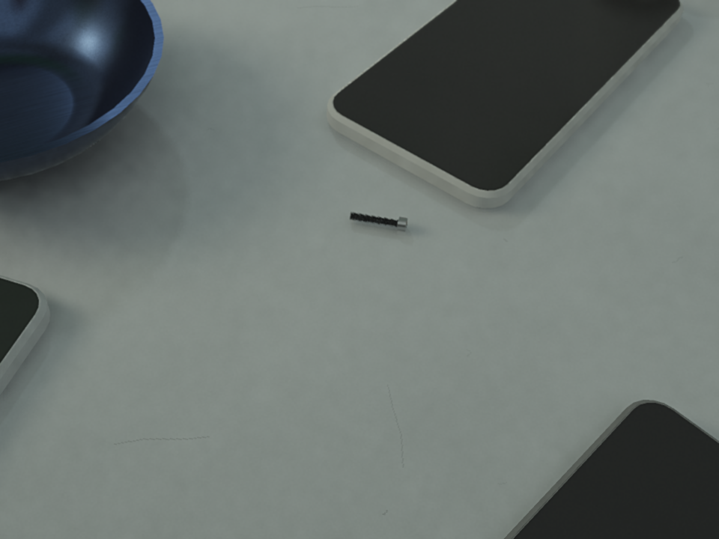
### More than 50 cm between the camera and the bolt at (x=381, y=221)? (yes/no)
no

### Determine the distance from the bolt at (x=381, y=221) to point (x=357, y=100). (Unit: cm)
5.6

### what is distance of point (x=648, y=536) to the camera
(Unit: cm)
24.3

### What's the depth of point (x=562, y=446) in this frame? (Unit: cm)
26.8

